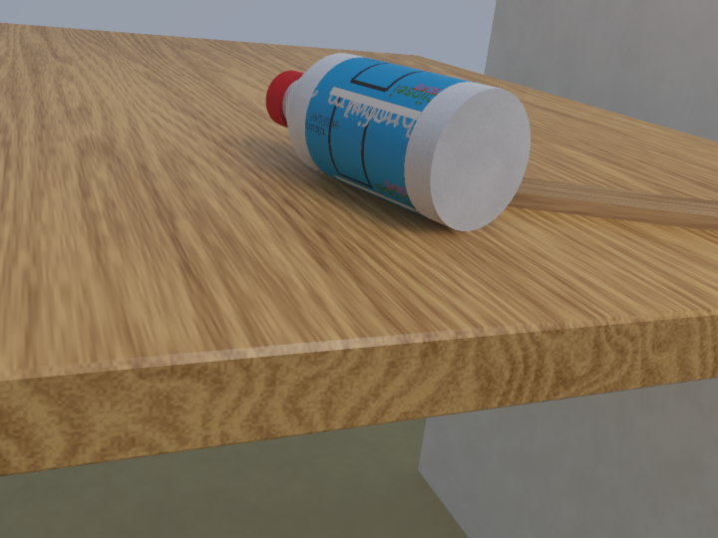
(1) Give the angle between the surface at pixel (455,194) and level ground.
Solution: Approx. 90 degrees.
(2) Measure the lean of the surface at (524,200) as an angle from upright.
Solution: Approx. 0 degrees.
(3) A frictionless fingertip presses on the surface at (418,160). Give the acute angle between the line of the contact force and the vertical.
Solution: Approx. 89 degrees.
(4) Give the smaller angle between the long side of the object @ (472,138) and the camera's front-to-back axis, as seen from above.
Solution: Approx. 42 degrees.
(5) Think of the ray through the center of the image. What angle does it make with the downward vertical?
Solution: Approx. 69 degrees.
